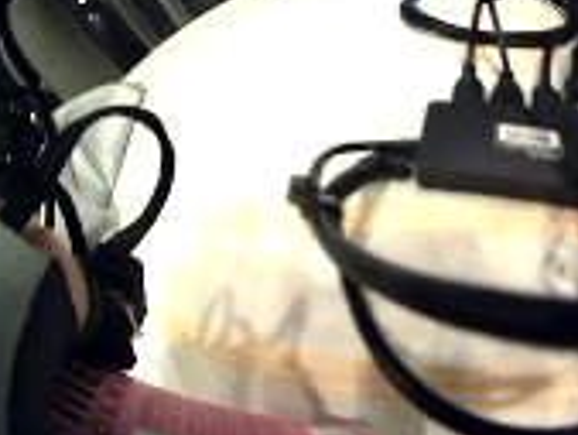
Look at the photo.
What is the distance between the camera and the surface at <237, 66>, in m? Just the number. 0.280
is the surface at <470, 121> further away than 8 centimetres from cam Yes
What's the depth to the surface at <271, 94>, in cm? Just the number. 22.0
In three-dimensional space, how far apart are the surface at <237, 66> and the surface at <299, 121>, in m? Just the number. 0.150
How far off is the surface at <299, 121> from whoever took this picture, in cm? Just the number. 18.7
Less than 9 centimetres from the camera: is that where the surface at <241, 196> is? No
